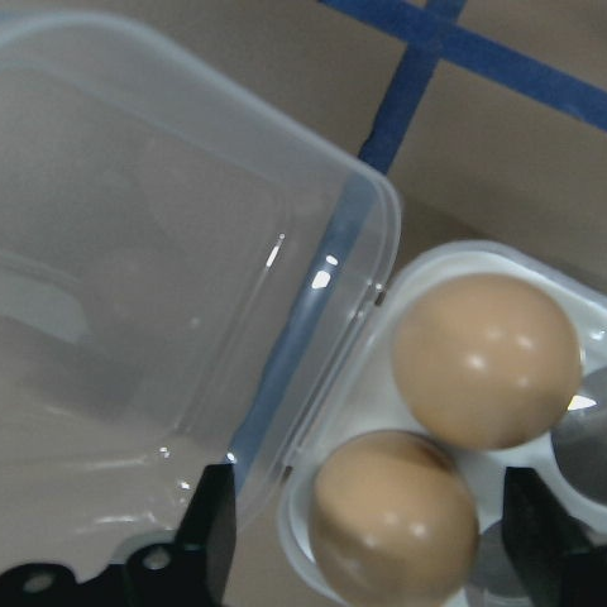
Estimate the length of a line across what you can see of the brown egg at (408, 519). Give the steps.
Real span ≈ 4.0 cm
Opposite edges: (309, 519), (476, 519)
Apparent span = 476 - 309 = 167 px
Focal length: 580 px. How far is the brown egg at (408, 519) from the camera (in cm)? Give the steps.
Depth = focal length · real span / apparent span = 580 · 4.0 / 167 = 13.9 cm
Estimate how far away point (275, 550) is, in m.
0.194
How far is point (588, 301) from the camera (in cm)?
14.6
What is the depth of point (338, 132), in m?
0.174
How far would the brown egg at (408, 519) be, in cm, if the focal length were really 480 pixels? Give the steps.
Depth = focal length · real span / apparent span = 480 · 4.0 / 167 = 11.5 cm
